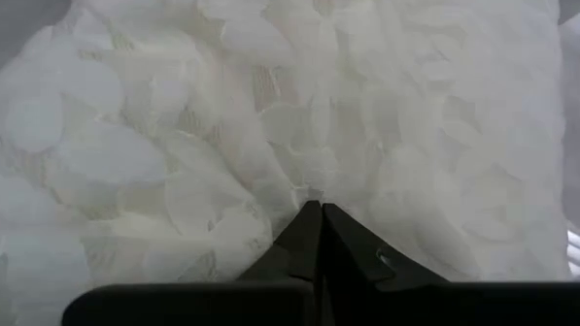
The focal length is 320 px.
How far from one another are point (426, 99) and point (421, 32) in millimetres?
33

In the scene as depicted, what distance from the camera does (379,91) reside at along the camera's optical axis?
13.2 centimetres

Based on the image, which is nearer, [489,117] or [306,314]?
[306,314]

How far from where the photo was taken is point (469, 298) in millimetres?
35

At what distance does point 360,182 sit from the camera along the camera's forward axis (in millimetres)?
121

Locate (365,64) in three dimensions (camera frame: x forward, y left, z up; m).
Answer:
(0.133, -0.032, 0.042)

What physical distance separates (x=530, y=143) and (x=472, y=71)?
0.043 meters

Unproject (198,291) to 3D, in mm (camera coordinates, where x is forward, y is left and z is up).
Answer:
(35, 10, -14)

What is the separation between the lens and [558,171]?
0.144 meters

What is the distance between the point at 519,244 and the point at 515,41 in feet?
0.331

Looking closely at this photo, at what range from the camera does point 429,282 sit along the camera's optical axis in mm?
56

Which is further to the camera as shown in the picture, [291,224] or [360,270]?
[291,224]

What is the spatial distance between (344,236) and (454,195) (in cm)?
7.1

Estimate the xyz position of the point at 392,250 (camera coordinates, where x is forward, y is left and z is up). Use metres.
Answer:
(0.070, -0.023, -0.020)

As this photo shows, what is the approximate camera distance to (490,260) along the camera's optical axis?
12.2 cm

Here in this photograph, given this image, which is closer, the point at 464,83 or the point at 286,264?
the point at 286,264

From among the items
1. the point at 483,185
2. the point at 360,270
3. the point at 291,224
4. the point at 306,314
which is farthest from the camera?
the point at 483,185

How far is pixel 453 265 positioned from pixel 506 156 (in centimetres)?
5.9

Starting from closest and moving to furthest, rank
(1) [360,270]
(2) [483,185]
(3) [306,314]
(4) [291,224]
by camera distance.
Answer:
(3) [306,314]
(1) [360,270]
(4) [291,224]
(2) [483,185]

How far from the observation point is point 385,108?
0.429ft

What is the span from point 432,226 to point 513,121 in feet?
0.232

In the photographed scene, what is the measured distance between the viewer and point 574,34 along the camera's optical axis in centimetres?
18.7

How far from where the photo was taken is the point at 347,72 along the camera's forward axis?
0.130 meters
